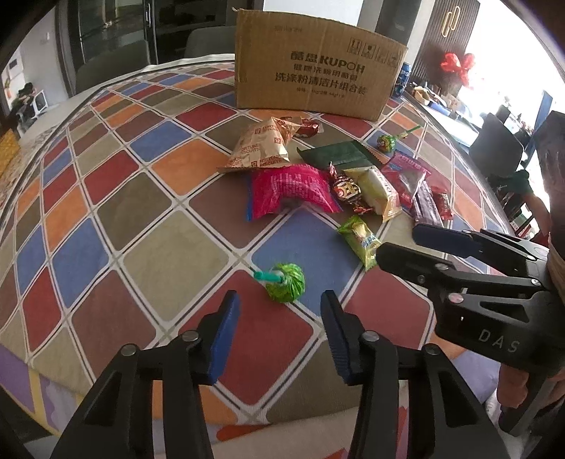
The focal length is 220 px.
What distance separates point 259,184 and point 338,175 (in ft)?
0.24

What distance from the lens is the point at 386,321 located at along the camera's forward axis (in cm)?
13.8

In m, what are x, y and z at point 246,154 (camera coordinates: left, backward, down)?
(0.029, -0.177, -0.075)

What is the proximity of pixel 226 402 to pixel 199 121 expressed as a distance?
30.0 centimetres

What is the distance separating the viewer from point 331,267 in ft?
0.52

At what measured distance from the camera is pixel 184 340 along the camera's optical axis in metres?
0.07

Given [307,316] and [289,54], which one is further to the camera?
[289,54]

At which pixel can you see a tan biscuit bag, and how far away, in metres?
(259,148), 0.173 metres

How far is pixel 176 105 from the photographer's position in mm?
267

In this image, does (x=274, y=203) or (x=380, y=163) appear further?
(x=380, y=163)

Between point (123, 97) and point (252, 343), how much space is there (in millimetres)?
532

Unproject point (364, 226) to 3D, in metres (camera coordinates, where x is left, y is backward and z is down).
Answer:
(-0.067, -0.163, -0.011)

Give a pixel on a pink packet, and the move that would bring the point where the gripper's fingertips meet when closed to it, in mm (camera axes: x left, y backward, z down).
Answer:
(290, 190), offset (-8, -26, -71)

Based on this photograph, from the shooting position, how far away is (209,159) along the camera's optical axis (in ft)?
0.67

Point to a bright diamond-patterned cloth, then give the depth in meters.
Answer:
(148, 247), 0.149 meters

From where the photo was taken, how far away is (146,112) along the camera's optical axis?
0.840 ft

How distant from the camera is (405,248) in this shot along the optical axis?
11.1cm

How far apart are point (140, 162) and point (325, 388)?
0.27 m

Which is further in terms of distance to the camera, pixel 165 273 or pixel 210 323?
pixel 165 273

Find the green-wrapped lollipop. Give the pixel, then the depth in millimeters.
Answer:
(285, 281), 124 millimeters

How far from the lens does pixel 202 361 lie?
6.5 centimetres
